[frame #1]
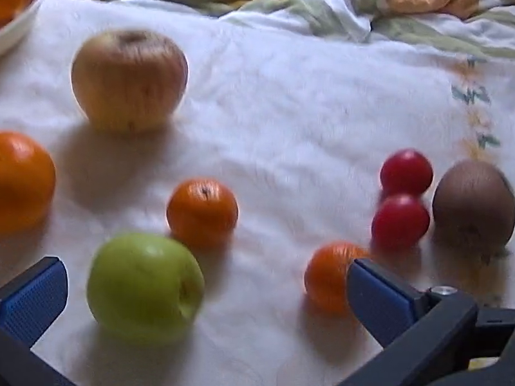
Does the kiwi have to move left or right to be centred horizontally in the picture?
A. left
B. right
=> A
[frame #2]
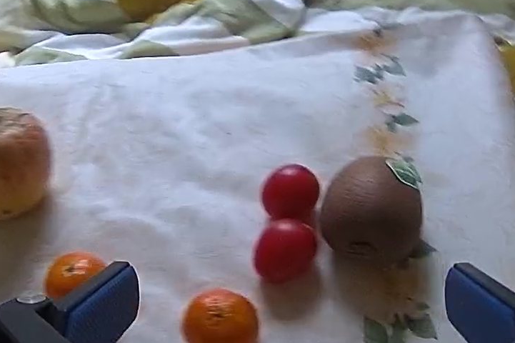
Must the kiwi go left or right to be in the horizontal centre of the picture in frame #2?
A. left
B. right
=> A
